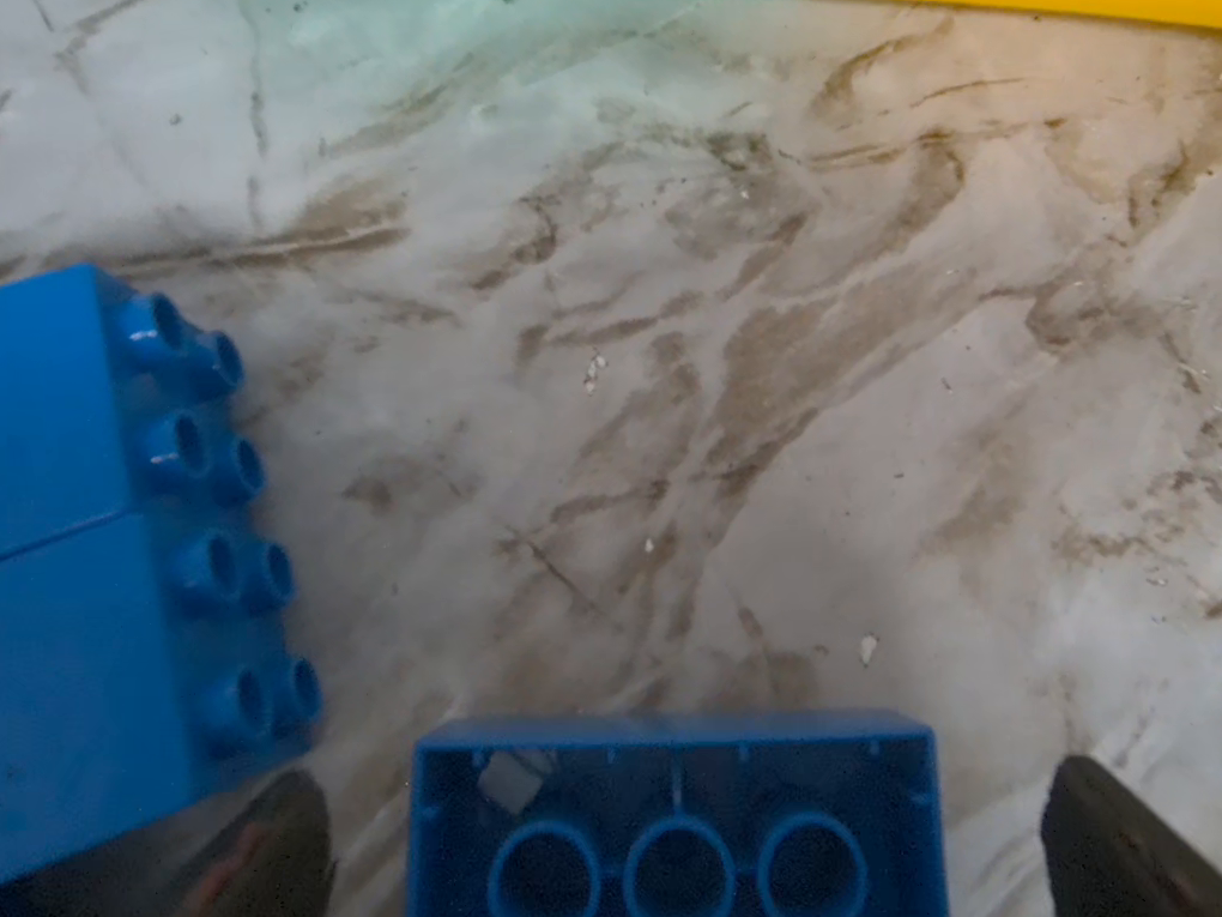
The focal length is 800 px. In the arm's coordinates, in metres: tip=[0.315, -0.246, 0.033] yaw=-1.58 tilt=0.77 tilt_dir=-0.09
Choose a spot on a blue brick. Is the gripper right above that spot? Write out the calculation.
Blue brick: pixel (685, 879)
Going straight down, the gripper lands at: (684, 807)
Offset right in the image ≈ 0.000 m
Offset up in the image ≈ -0.007 m
Image right, in the arm's axes = (cos(yaw), sin(yaw)) = (cos(-1.58), sin(-1.58)) = (-0.009, -1.000)
Image up, in the arm's axes = (-sin(yaw), cos(yaw)) = (1.000, -0.009)
Move = offset right * image right + offset up * image up = 0.000 * (-0.009, -1.000) + (-0.007) * (1.000, -0.009) = (-0.007, 0.000) m
New position = tip + move = (0.315, -0.246) + (-0.007, 0.000) = (0.308, -0.246) m
Distance to move = sqrt((-0.007)^2 + 0.000^2) = 0.007 m
Lined up (within 0.02 m)? 0.007 < 0.02, so yes
